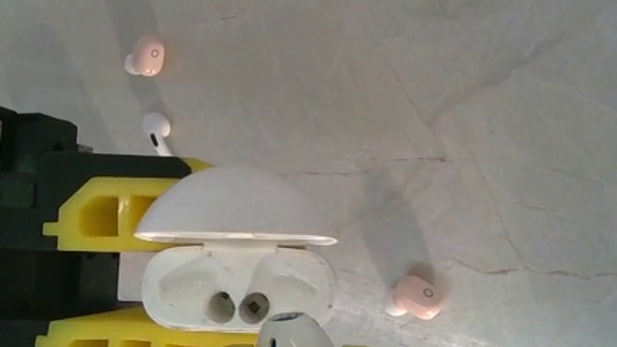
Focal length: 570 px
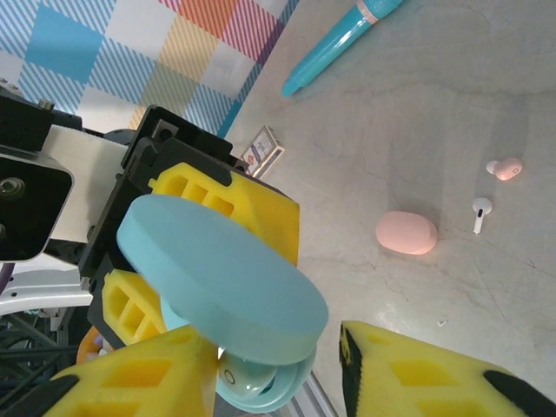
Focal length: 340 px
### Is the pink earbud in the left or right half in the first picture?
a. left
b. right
b. right

